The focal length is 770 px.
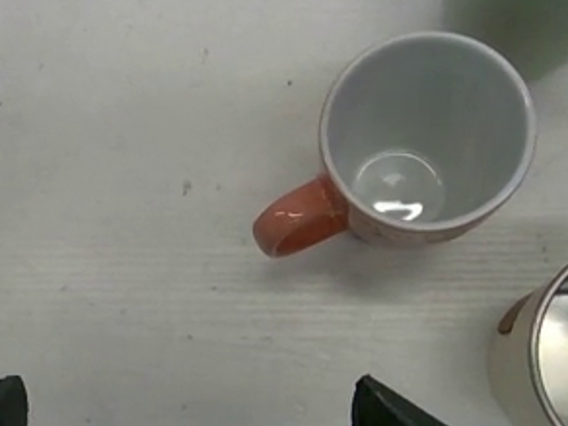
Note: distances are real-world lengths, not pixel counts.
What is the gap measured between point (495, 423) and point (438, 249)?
76 millimetres

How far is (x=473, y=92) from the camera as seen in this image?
28.0cm

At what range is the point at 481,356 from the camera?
32.8cm

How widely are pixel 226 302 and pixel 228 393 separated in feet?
0.131

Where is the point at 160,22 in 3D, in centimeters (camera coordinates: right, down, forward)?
(-5.9, -9.0, 36.8)

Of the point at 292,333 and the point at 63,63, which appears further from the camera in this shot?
the point at 63,63

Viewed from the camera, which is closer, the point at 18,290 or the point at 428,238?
the point at 428,238

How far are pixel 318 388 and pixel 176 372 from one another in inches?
2.43

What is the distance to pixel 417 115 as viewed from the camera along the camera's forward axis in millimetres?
313

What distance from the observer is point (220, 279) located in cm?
33.8

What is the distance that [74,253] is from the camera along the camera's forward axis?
34.2cm

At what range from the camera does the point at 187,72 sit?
14.23 inches

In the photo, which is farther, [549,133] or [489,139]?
[549,133]

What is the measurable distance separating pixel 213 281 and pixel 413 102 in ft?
0.370

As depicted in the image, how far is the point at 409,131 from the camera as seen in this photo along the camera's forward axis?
1.077 feet

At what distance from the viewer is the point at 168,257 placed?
1.118ft

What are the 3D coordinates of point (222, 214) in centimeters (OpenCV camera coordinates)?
(-2.8, 0.1, 34.5)

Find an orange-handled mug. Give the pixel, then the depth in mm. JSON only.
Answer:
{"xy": [419, 139], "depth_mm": 333}
